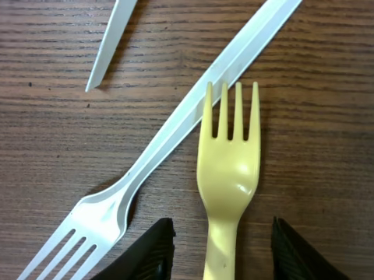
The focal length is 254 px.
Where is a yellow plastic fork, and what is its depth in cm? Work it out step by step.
Location: (228, 167)
Edges: (197, 179), (257, 181)
Apparent span = √((257 - 197)² + (181 - 179)²) = 60 px
True span ≈ 2.4 cm
Distance from the camera = focal length × true span / apparent span = 254 × 2.4 / 60 = 10.2 cm
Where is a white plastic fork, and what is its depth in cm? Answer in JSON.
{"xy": [173, 128], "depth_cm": 10.6}
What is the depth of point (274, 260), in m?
0.089
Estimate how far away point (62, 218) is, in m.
0.126
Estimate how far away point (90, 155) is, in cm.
11.5
